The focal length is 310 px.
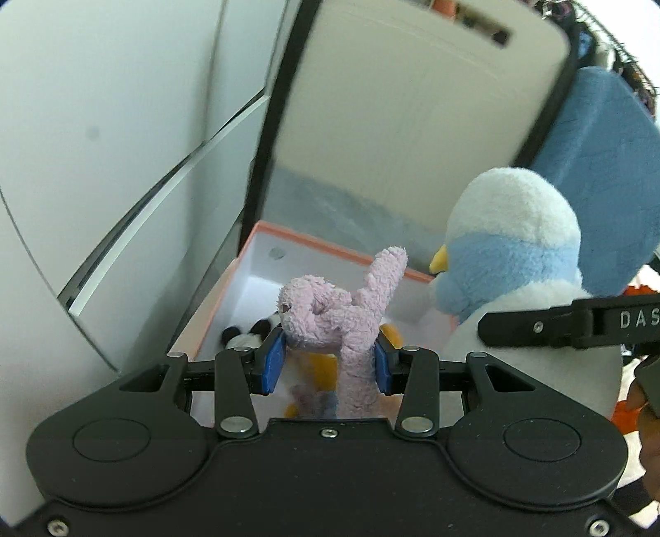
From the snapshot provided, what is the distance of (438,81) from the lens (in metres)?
0.338

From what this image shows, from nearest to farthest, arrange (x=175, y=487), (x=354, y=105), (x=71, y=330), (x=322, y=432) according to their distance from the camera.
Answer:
(x=175, y=487)
(x=322, y=432)
(x=71, y=330)
(x=354, y=105)

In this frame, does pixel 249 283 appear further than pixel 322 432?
Yes

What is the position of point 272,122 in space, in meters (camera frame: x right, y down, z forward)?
(-0.087, -0.217, 0.404)

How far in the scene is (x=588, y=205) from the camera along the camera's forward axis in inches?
13.05

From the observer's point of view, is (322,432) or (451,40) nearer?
(322,432)

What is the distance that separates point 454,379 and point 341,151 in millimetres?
389

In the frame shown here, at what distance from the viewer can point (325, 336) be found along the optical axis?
0.137 m

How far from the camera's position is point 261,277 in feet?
1.600

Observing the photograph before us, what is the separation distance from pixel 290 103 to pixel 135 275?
13.80 inches

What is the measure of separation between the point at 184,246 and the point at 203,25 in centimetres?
43.2

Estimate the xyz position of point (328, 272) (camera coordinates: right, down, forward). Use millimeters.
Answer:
(-5, 2, 482)

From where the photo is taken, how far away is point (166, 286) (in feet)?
1.815

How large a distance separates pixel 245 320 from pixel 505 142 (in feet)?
1.499

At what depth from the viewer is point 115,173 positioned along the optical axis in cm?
29.0

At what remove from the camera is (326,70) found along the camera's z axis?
347 millimetres

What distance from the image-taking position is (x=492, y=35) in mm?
275

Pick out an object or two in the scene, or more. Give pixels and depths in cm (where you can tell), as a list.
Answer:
- black-and-white plush (243,337)
- small pink plush bunny (338,313): 14.0 cm
- orange plush (317,365)
